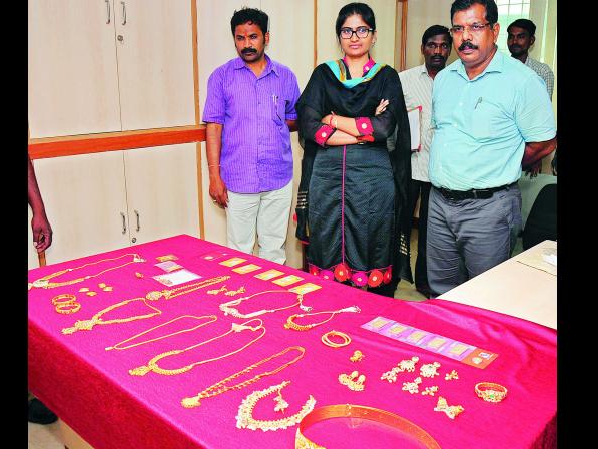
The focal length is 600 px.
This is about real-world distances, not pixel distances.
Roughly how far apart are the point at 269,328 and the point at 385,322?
0.28 metres

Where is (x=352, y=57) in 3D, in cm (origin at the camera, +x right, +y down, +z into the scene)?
(26, -83, 300)

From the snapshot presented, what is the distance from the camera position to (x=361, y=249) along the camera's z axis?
3102mm

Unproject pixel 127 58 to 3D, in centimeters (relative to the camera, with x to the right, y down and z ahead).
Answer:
(-83, -80, 290)

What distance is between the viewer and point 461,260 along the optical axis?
8.87 ft

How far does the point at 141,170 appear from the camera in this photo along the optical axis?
3.03m

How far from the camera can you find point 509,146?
8.22 ft

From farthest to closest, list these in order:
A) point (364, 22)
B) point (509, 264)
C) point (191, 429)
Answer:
point (364, 22), point (509, 264), point (191, 429)

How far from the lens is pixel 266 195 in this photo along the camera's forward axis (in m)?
3.36

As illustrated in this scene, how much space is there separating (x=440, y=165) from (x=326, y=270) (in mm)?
884

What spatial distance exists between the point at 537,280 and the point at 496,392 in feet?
2.69

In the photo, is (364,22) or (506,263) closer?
(506,263)

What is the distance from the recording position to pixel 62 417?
1.44 m

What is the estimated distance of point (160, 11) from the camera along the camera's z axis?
299 cm

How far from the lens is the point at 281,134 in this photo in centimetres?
331

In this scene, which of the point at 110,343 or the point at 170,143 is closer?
the point at 110,343

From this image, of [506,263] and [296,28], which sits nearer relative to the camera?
[506,263]

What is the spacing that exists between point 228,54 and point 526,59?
194cm

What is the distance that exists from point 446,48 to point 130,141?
1893 millimetres

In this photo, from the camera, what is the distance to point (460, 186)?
254 centimetres

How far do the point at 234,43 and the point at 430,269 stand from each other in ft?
5.31

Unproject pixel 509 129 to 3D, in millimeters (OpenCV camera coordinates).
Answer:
(864, -389, 2481)

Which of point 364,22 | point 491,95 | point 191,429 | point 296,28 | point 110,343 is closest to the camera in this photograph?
point 191,429
